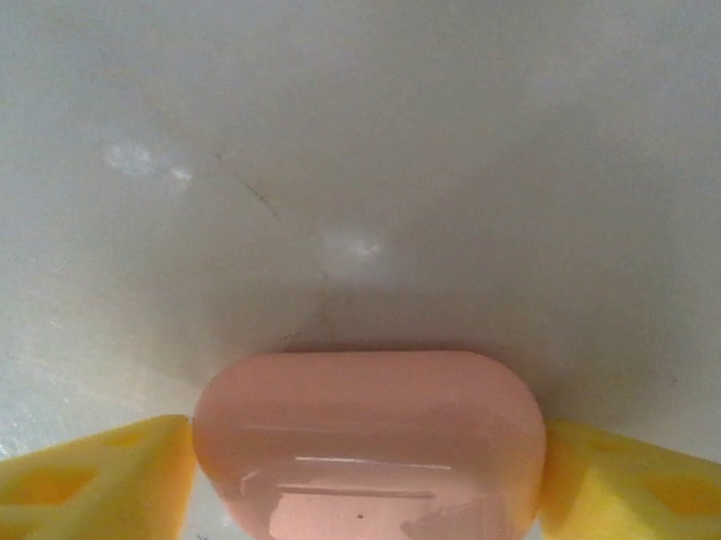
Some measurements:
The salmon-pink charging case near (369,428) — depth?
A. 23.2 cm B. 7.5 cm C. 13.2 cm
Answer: B. 7.5 cm
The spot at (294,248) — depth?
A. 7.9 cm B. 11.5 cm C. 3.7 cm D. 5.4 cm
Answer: A. 7.9 cm
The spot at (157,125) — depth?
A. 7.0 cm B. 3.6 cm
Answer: A. 7.0 cm
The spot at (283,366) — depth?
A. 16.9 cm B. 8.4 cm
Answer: B. 8.4 cm
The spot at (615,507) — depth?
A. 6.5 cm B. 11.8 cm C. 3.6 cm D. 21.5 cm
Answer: A. 6.5 cm
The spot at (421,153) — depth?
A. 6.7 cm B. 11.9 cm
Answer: A. 6.7 cm
